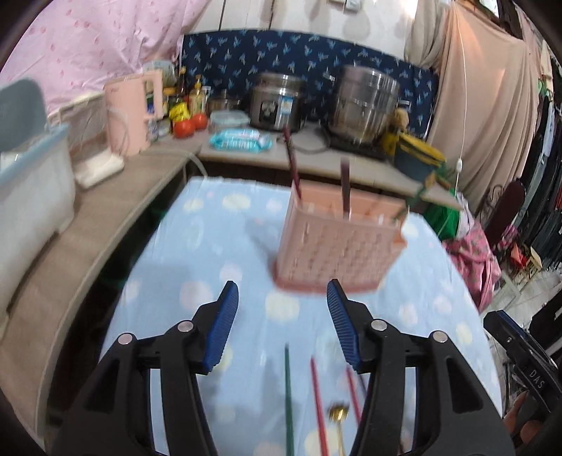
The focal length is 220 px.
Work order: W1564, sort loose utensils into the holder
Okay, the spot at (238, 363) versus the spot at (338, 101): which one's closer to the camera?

the spot at (238, 363)

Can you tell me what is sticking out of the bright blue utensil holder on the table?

The holder is pinkish beige, not bright blue, and thin sticks are poking out of it.

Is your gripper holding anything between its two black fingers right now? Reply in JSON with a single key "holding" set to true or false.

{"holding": false}

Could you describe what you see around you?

I'm looking over a pale table in a cluttered kitchen, with a perforated container in the middle and several thin sticks lying close to me. Behind it, a counter holds metal cookware, bottles and a pink pitcher-like container. Curtains and hanging fabrics fill the right side.

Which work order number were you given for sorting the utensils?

W1564

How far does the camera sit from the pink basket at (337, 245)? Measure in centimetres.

26.1 cm

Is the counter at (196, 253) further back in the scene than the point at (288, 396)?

yep

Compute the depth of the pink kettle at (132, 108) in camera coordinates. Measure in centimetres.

42.7 cm

